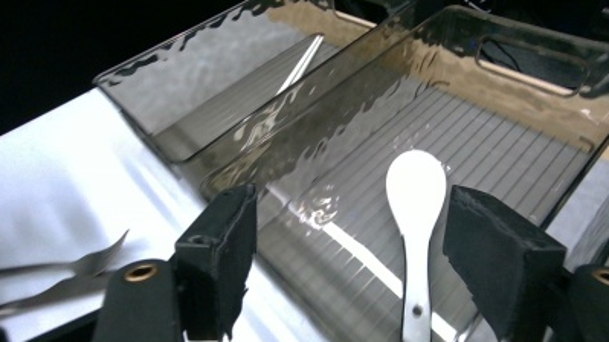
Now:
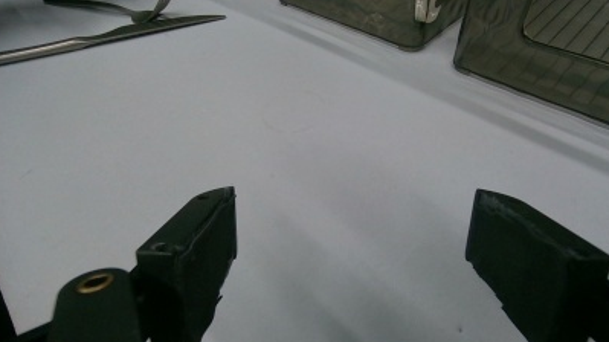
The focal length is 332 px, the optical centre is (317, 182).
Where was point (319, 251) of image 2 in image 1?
out of view
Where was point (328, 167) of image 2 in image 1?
out of view
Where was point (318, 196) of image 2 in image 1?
out of view
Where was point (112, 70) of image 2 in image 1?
out of view
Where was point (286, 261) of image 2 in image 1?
out of view
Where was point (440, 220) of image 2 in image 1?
out of view
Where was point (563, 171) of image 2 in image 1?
out of view
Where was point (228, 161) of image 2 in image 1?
out of view
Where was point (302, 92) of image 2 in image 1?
out of view
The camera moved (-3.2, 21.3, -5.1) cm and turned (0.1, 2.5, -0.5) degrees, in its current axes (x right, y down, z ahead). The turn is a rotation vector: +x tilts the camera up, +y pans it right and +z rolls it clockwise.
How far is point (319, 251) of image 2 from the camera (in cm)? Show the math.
Same point in image 1: out of view, so can't triangulate
Estimated depth ≈ 14.7 cm
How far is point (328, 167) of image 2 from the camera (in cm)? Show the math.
Same point in image 1: out of view, so can't triangulate
Estimated depth ≈ 17.5 cm
